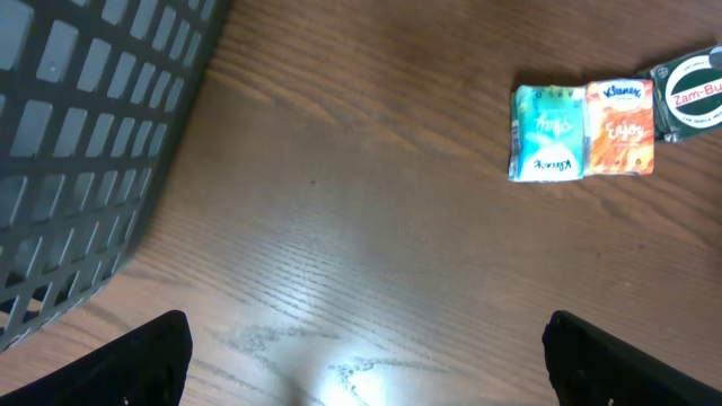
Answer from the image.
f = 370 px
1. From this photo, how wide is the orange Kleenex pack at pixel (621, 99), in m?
Around 0.051 m, I'd say.
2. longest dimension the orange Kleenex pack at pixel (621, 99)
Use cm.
Best guess, 7.3 cm.
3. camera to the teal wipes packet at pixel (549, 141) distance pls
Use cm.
Depth: 28.3 cm.
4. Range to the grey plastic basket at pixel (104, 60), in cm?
Roughly 18.4 cm from the viewpoint.
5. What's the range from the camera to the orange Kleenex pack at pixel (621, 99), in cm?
The camera is 28.0 cm from the orange Kleenex pack at pixel (621, 99).
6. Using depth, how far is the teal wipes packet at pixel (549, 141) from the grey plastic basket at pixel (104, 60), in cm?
Roughly 29.4 cm in a straight line.
